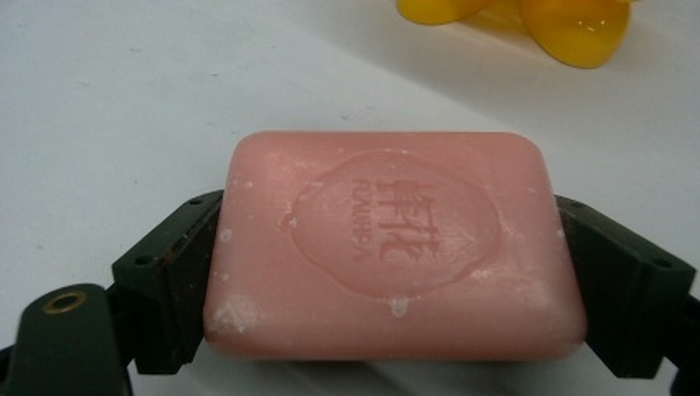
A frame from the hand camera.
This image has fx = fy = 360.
Query: The length of the pink soap bar is what?
Result: 0.071 meters
Query: Can you estimate how wide the pink soap bar actually is?
Result: 0.048 meters
Query: Which is the closer of the two, the yellow plastic duck-faced bowl at <577, 28> or the pink soap bar?
Result: the pink soap bar
